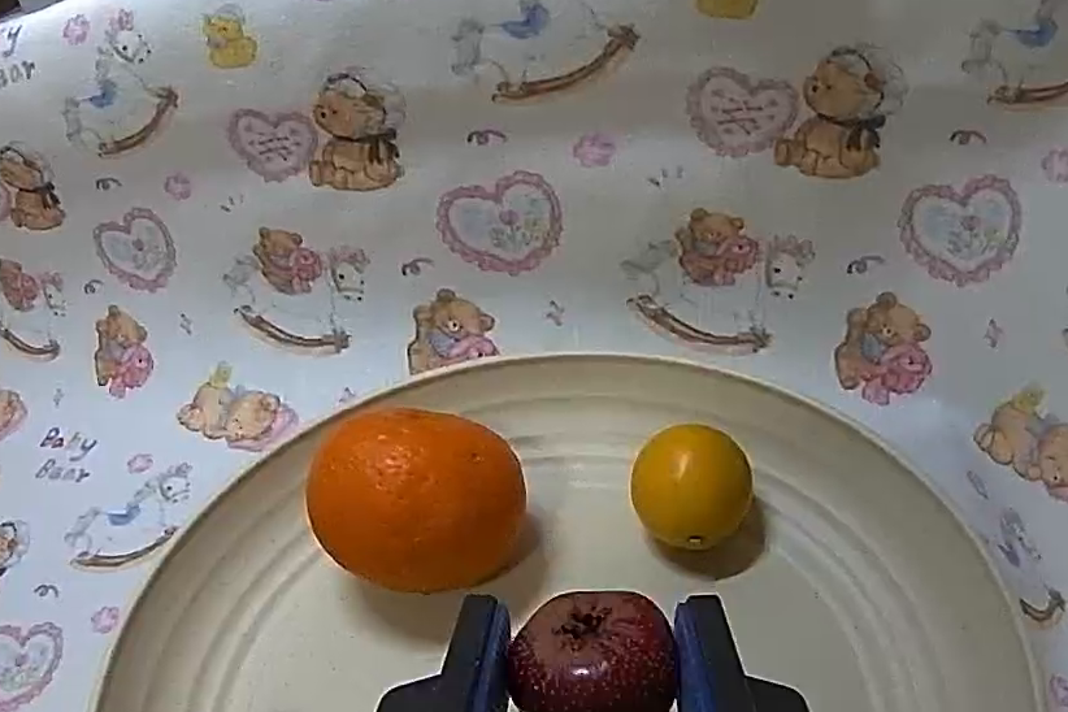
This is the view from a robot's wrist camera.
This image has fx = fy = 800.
Q1. For someone opposite the camera, to bring the small yellow fruit @ <689, 482> closer to the small orange fruit @ <413, 500>, should I say move it to your left or right?
(A) left
(B) right
A1. B

Q2. Splitting the image down the middle, would the right piece hold less or more of the cream plate @ <862, 594> than the left piece?
(A) more
(B) less
A2. A

Q3. Suppose a lens blur is added that grows stronger with distance from the camera. Which of the small orange fruit @ <413, 500> or the small dark red fruit @ <594, 659> would be less blurred?
(A) the small dark red fruit
(B) the small orange fruit
A3. A

Q4. Suppose I rotate this shot 90° clockwise to make it portrait. Will the small dark red fruit @ <594, 659> sit higher or lower in the frame than the small orange fruit @ <413, 500>?
(A) lower
(B) higher
A4. A

Q5. If this photo were rotated 180 degrees, which would then sit nearer the top edge, the small yellow fruit @ <689, 482> or the small dark red fruit @ <594, 659>?
(A) the small dark red fruit
(B) the small yellow fruit
A5. A

Q6. With y measured downward from the top of the image, whose center has the lower y number, the small dark red fruit @ <594, 659> or the small orange fruit @ <413, 500>?
(A) the small orange fruit
(B) the small dark red fruit
A6. A

